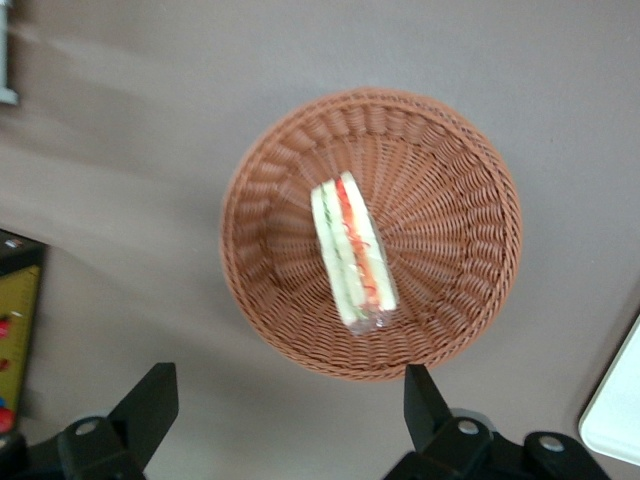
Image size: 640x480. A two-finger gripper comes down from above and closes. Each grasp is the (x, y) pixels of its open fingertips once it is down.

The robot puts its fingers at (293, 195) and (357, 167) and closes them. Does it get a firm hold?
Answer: No

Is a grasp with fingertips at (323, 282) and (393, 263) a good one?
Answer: Yes

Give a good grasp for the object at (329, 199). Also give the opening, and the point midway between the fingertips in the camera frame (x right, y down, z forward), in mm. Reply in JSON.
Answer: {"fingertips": [[323, 281], [391, 258]], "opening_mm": 62, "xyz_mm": [30, 21, 341]}

